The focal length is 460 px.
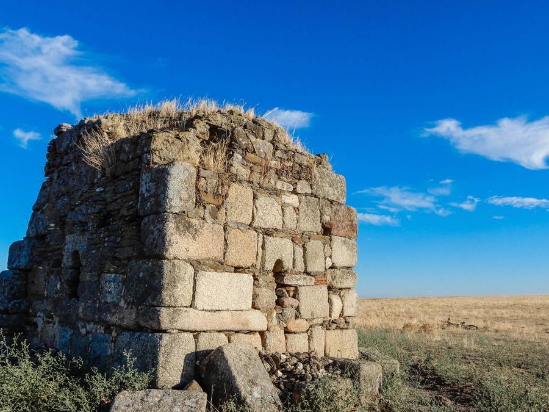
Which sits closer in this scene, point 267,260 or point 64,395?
point 64,395

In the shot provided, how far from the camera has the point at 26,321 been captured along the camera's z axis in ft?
23.0

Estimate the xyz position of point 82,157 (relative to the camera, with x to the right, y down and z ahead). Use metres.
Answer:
(-2.69, -0.68, 6.57)

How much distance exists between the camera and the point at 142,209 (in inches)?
196

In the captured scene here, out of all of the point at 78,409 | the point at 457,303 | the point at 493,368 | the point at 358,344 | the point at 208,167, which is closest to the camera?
the point at 78,409

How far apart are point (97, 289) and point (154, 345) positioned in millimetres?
1303

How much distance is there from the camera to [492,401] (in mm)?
5435

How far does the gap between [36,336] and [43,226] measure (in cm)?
161

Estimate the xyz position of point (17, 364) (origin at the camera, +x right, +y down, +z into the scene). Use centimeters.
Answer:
(-288, 178, 530)

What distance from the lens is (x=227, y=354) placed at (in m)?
4.50

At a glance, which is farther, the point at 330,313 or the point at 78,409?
the point at 330,313

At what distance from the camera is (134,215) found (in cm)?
520

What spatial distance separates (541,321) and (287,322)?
1949 cm

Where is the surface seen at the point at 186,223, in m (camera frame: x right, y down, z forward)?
(-0.91, 0.18, 4.87)

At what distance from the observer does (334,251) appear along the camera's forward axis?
652 centimetres

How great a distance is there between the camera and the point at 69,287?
236 inches

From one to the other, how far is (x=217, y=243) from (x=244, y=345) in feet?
3.71

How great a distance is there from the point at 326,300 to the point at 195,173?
2554mm

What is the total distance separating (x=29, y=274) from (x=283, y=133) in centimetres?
445

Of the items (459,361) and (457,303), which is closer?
(459,361)

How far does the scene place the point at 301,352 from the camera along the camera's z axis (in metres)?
5.81

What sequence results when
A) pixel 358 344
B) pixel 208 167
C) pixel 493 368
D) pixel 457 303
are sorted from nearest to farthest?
pixel 208 167 < pixel 493 368 < pixel 358 344 < pixel 457 303

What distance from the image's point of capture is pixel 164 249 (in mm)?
4663
